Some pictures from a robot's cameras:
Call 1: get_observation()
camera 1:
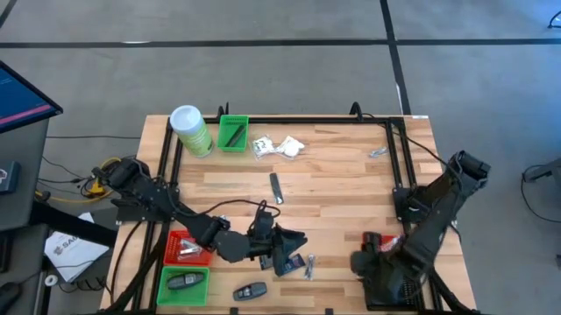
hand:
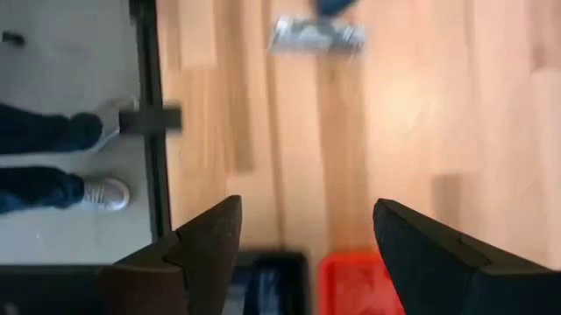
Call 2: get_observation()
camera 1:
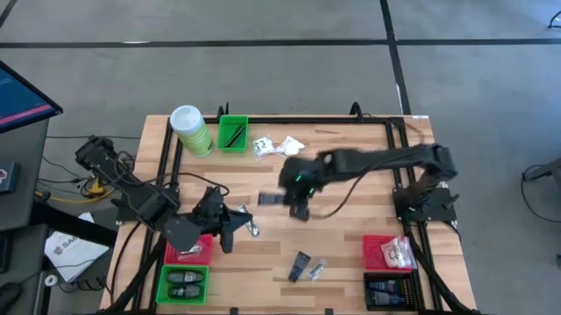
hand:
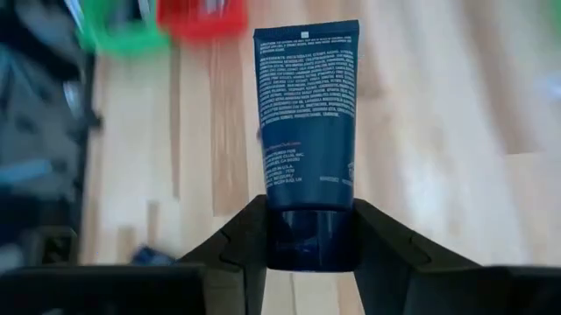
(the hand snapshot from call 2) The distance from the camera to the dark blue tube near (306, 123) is ten centimetres.
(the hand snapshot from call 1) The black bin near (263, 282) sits twenty-one centimetres from the camera.
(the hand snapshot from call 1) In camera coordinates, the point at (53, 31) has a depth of one hundred sixteen centimetres.
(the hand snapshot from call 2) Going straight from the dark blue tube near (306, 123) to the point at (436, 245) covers five centimetres.
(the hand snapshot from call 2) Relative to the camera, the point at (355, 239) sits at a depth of nine centimetres.
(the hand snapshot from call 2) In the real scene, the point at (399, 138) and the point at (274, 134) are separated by twenty-five centimetres, point to point.
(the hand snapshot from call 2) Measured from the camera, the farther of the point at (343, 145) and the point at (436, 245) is the point at (343, 145).
